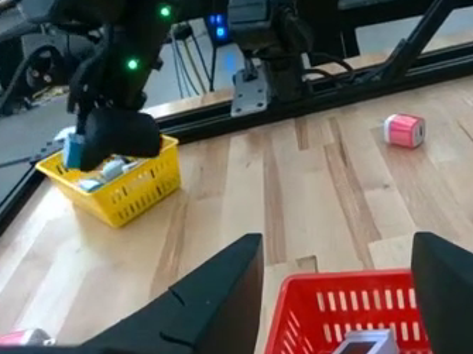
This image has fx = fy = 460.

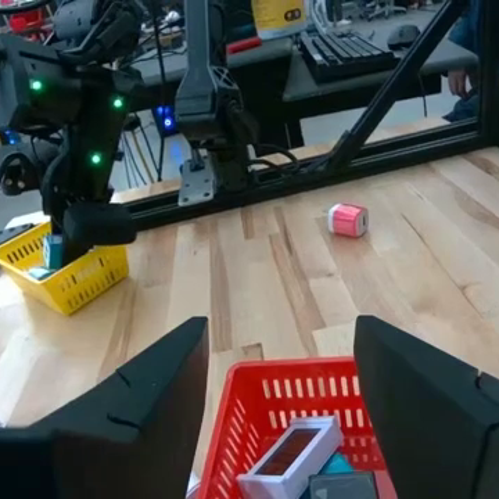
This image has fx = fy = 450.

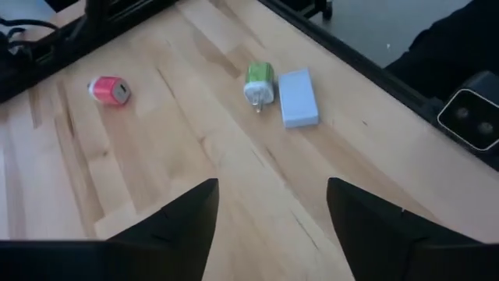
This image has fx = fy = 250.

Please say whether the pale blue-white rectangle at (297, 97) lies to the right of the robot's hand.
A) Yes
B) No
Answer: A
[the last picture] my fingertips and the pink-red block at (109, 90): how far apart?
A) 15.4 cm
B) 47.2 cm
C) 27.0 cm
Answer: C
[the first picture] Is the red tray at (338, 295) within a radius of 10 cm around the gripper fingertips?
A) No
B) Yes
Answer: A
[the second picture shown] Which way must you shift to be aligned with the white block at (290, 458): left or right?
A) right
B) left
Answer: A
